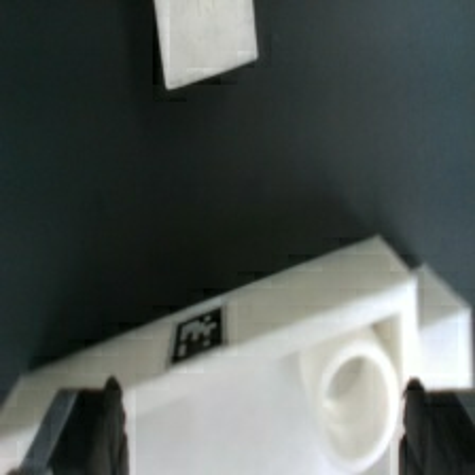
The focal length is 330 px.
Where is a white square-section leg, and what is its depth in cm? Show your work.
Position in the image: (200, 41)
Edge pixels: (161, 45), (256, 36)
Apparent span = √((256 − 161)² + (45 − 36)²) = 95 px
Real span ≈ 3.0 cm
Distance = focal length × real span / apparent span = 330 × 3.0 / 95 = 10.4 cm
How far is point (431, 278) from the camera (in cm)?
15.1
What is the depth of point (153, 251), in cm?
14.7
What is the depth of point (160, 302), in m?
0.15
